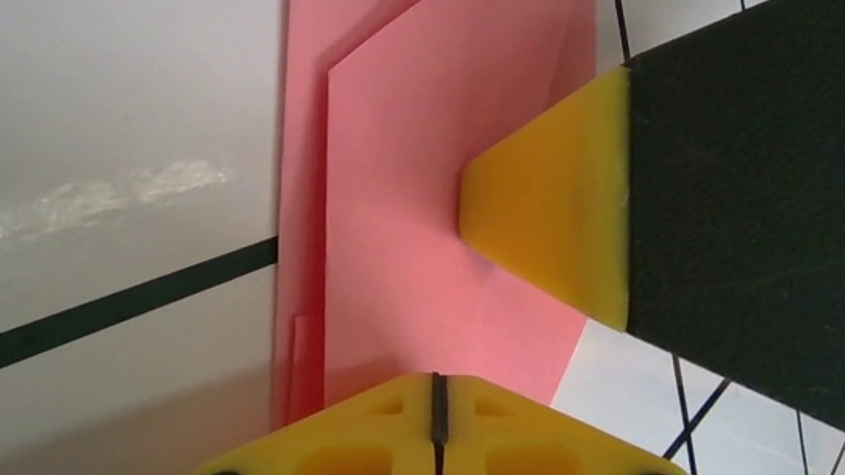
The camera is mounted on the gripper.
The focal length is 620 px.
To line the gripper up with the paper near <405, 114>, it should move one centimetre to the left and three centimetres up.
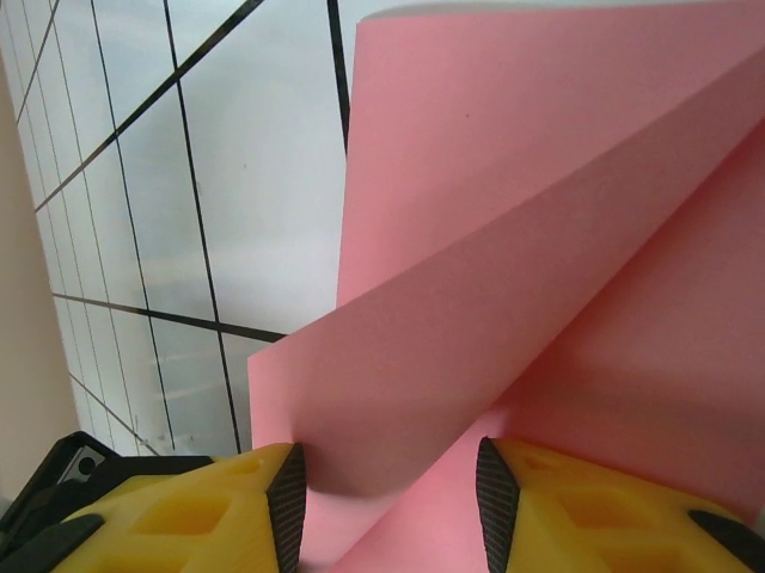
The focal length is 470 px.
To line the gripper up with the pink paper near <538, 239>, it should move two centimetres to the right and five centimetres up.
